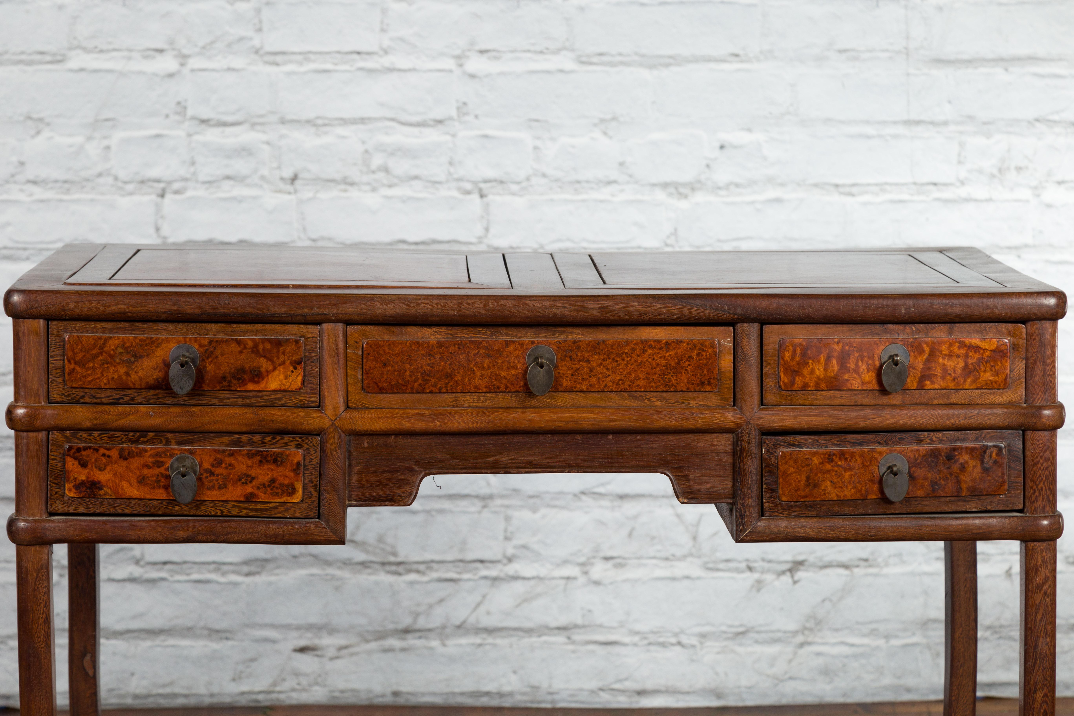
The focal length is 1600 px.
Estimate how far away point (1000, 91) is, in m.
2.398
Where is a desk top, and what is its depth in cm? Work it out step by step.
Position in the image: (531, 289)
Endpoints: (12, 289), (1064, 296)
Size in the image = sqrt((1064 - 12)^2 + (296 - 289)^2) = 1052 px
True size ≈ 118.4 cm
Depth = focal length * true size / size in the image = 1600 * 118.4 / 1052 = 180.1 cm
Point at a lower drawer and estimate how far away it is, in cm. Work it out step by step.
Position in the image: (184, 473)
Endpoints: (48, 471), (317, 476)
Size in the image = sqrt((317 - 48)^2 + (476 - 471)^2) = 269 px
True size ≈ 29.9 cm
Depth = focal length * true size / size in the image = 1600 * 29.9 / 269 = 177.8 cm
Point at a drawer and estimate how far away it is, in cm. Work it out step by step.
Position in the image: (508, 365)
Endpoints: (347, 365), (730, 365)
Size in the image = 730 - 347 = 383 px
True size ≈ 42.6 cm
Depth = focal length * true size / size in the image = 1600 * 42.6 / 383 = 178.0 cm
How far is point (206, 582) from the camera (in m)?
2.469
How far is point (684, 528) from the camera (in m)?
2.491
